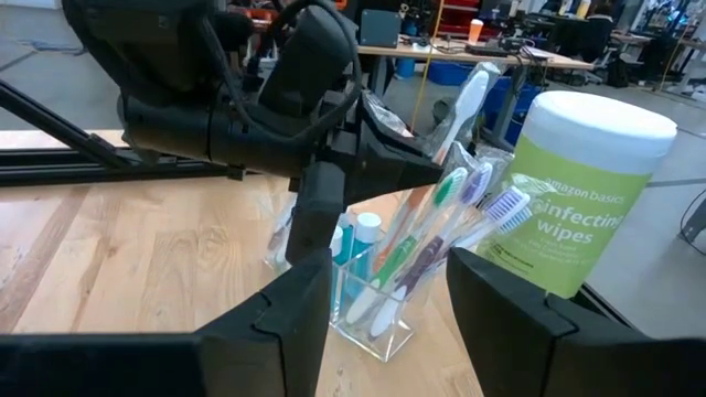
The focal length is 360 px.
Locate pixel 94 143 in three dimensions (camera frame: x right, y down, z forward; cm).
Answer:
(-34.4, -7.5, 46.6)

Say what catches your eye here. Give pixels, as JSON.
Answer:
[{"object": "clear plastic holder", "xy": [370, 314]}]

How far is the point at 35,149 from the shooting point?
504 millimetres

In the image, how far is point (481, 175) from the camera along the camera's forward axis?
22.7 centimetres

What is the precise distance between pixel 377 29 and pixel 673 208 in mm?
2455

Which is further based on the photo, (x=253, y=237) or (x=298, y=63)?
(x=253, y=237)

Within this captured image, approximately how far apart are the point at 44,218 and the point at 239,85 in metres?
0.373

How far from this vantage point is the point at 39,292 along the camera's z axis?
0.330m

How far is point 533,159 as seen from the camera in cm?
29.7

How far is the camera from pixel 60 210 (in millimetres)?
432

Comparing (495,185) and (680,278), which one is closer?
(495,185)

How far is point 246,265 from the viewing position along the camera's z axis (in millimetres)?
391

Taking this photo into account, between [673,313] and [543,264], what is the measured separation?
1.929 metres

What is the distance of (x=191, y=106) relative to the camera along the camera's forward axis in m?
0.207

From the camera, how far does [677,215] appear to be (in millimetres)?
2449

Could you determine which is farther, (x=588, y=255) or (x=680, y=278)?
(x=680, y=278)

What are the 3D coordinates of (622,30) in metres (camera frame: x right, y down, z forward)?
(3.750, -2.380, 4.930)

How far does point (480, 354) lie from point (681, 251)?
9.068 ft
